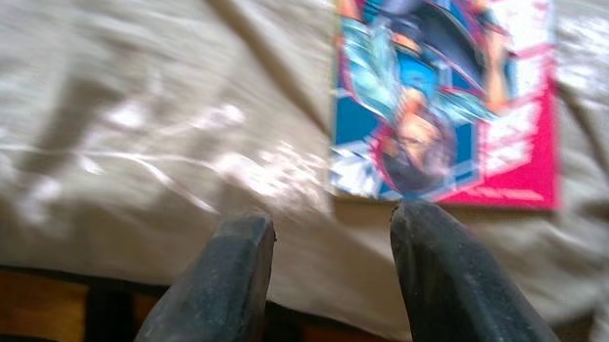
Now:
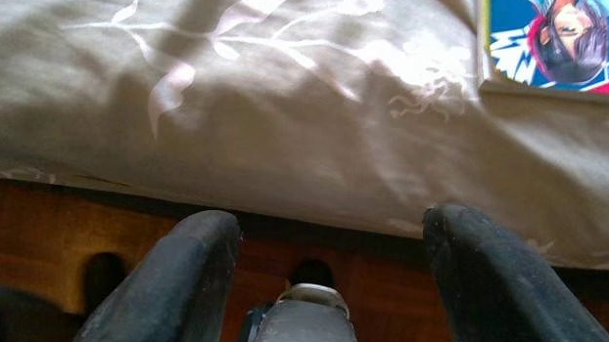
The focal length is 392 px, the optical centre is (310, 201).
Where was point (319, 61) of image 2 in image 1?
[174, 176]
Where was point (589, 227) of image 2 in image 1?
hidden
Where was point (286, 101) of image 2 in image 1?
[146, 214]
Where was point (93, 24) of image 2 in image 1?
out of view
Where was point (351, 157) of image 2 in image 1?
hidden
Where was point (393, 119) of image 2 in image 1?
hidden
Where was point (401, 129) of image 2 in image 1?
hidden
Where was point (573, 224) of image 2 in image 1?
hidden
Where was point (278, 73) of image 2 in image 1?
[136, 188]
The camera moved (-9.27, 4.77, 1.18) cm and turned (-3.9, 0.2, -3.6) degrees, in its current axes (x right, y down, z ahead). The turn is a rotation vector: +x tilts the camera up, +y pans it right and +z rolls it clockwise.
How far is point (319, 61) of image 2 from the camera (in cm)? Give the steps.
Same point in image 1: (174, 176)
Lens distortion: small
With the camera's turn undone = (174, 176) rotated by (3.9, -0.2, 3.6) degrees = (174, 140)
Disparity in x = 174 - 319 = -145 px
Pixels from centre = 174 - 310 = -136 px
Depth = (focal length * move right - pixels from centre * move ahead) / disparity = (392 * (-9.27) - (-136) * 1.18) / (-145) = (-3633.84 - (-160.48)) / (-145) = -3473.36 / (-145) = 24.0 cm
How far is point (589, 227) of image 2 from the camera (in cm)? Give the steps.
Same point in image 1: hidden, so can't triangulate
Estimated depth ~ 28.3 cm
